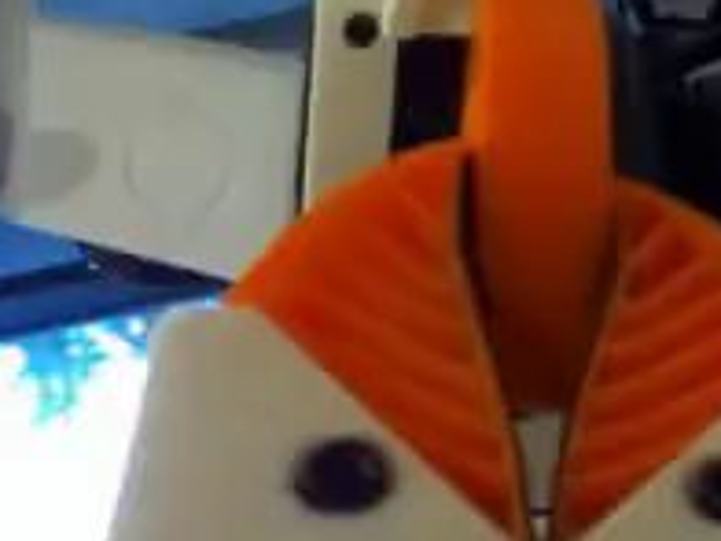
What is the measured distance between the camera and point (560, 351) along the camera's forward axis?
171 mm

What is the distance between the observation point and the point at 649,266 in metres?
0.168

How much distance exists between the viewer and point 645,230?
17.2 cm

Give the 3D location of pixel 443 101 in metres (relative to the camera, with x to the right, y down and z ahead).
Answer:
(0.019, -0.038, 0.302)

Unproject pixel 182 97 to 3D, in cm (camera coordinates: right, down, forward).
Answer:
(-4.5, -4.5, 35.1)

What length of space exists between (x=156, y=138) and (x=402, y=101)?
0.266ft

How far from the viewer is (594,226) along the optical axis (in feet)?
0.554

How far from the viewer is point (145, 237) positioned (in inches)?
14.21

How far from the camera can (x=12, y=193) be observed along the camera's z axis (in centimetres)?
37.5

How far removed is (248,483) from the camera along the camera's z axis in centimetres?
13.7

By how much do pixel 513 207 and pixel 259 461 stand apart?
4.9 centimetres

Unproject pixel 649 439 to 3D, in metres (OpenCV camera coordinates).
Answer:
(0.033, 0.019, 0.154)

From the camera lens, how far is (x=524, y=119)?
0.552 ft

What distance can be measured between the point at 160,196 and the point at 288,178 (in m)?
0.038

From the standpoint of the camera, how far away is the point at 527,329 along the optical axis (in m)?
0.171
